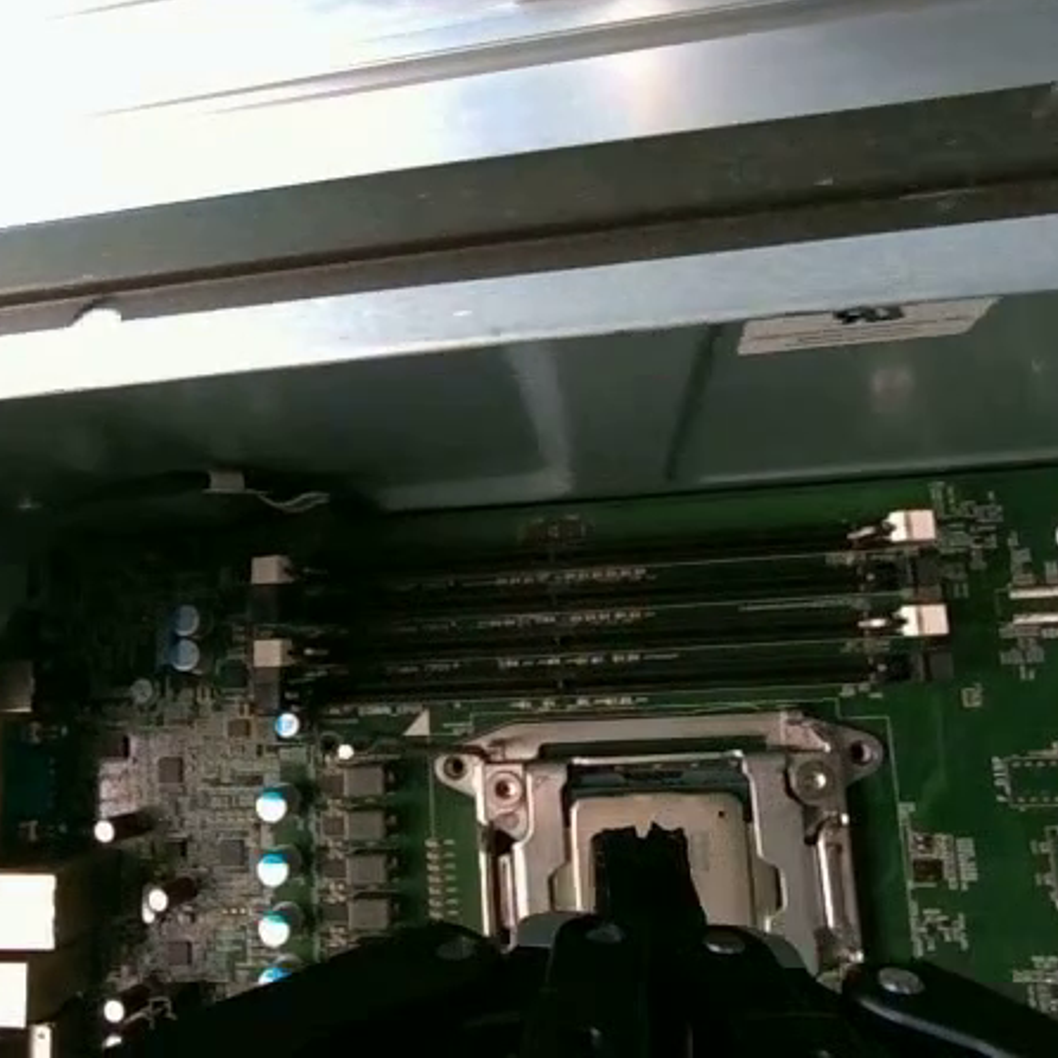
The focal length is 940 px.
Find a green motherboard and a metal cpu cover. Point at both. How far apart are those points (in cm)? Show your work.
Green motherboard: at (904, 700), depth ≈ 21.3 cm
Metal cpu cover: at (753, 786), depth ≈ 20.9 cm
Difference across the image ≈ 4.0 cm
Depth difference = 21.3 - 20.9 = 0.4 cm
Distance = √(difference across the image² + depth difference²) = √(4.0² + 0.4²) = 4.0 cm
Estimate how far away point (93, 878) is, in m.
0.23
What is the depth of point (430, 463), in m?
0.20
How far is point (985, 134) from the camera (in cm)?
8.1
